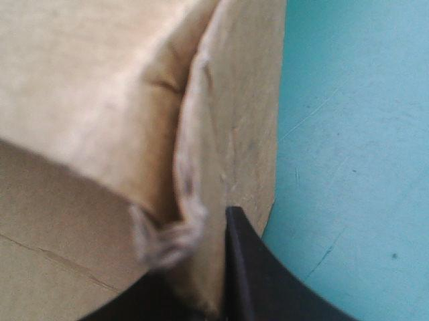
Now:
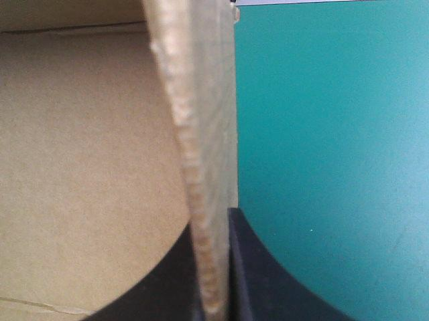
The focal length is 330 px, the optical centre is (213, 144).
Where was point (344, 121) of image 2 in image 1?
out of view
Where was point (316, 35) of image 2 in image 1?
out of view
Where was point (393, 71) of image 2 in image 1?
out of view
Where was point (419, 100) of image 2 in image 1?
out of view
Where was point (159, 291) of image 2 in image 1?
on the gripper
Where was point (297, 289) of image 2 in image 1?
on the gripper
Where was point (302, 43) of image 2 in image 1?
out of view
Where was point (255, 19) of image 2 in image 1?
out of view
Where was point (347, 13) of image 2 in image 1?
out of view
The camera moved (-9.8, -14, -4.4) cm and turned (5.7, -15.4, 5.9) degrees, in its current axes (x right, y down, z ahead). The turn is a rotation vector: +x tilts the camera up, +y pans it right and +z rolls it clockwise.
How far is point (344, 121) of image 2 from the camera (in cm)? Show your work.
Match in image 1: out of view, so can't triangulate
Depth by eye: about 39.6 cm
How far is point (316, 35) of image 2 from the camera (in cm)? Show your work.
Match in image 1: out of view, so can't triangulate
Depth by eye: about 46.7 cm
